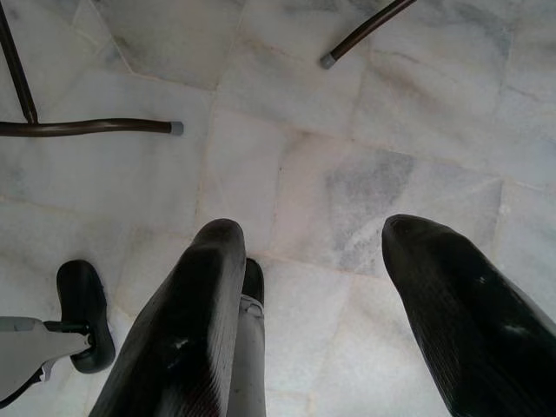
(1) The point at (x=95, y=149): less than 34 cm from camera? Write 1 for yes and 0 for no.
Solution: 0
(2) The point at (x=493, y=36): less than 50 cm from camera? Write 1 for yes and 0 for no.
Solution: 0
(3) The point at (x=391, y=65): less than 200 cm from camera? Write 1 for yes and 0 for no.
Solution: 1
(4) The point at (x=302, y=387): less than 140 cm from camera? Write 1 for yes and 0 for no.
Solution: 1
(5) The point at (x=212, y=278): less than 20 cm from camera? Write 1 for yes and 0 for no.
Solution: 1
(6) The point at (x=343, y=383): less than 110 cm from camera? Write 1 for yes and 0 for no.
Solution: 1
